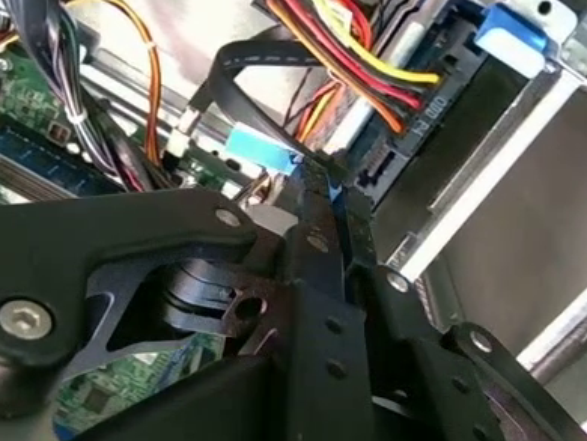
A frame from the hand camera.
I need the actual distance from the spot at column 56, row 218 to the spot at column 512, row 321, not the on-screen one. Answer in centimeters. Close to 18.6 centimeters.
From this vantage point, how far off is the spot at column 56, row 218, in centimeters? The spot at column 56, row 218 sits about 8.8 centimeters away.
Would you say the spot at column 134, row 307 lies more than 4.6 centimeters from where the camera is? Yes
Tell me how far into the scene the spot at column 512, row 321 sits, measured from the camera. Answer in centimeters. About 22.7 centimeters from the camera.
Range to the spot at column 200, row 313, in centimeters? I'd estimate 10.9 centimeters.
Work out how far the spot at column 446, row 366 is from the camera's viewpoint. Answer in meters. 0.095 meters, roughly.
